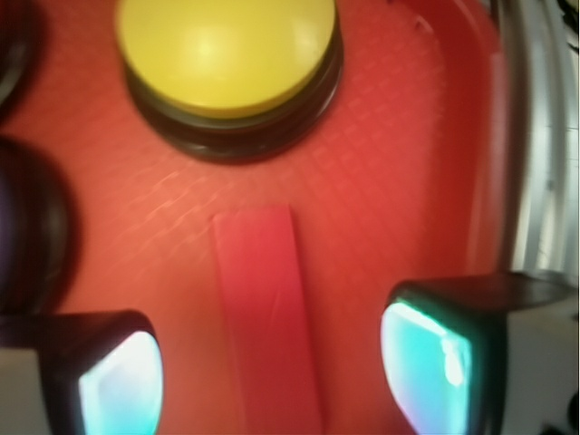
* **depth to the surface at [13, 270]:** 9.6 centimetres
* **depth to the block at [266, 318]:** 10.6 centimetres
* **camera depth of the surface at [236, 359]:** 10.4 centimetres
* **farther target (the surface at [474, 111], the yellow button at [225, 53]):** the surface at [474, 111]
* **depth to the surface at [451, 100]:** 12.3 centimetres
* **the surface at [149, 179] z distance from camera:** 12.1 centimetres
